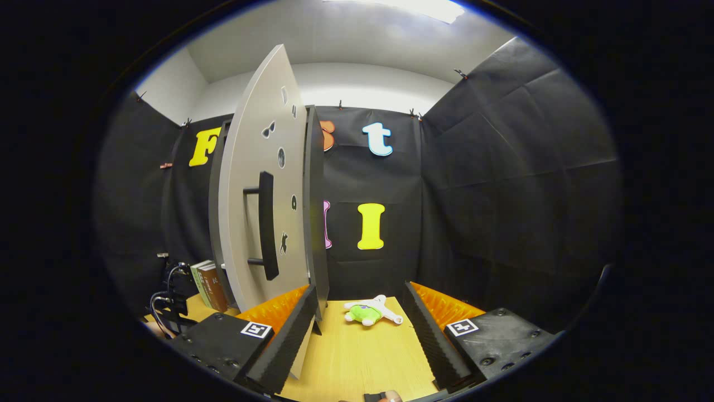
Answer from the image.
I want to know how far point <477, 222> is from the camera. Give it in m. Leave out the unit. 0.663
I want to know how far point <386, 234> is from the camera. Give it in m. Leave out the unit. 1.063
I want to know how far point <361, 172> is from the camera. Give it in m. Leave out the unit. 1.033
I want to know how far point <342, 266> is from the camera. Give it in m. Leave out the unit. 1.000
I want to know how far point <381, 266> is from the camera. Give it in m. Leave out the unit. 1.054
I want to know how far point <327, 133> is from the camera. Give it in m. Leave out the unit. 0.988
